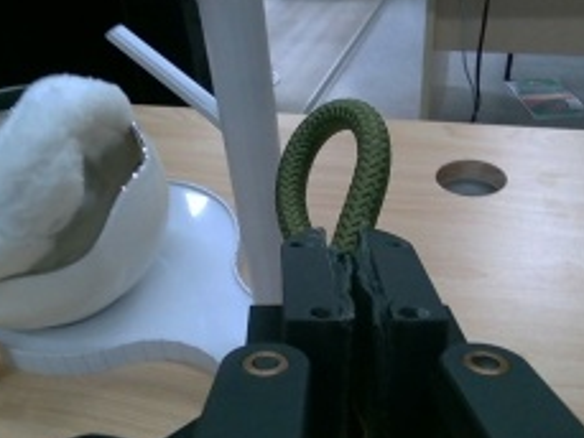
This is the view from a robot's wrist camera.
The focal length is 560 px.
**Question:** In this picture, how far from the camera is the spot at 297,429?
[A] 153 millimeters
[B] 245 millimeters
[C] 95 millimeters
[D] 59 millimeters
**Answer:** [D] 59 millimeters

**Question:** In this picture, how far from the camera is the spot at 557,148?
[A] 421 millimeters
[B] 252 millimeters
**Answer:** [A] 421 millimeters

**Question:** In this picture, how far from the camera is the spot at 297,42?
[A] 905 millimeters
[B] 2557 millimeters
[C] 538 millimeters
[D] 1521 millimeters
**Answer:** [B] 2557 millimeters

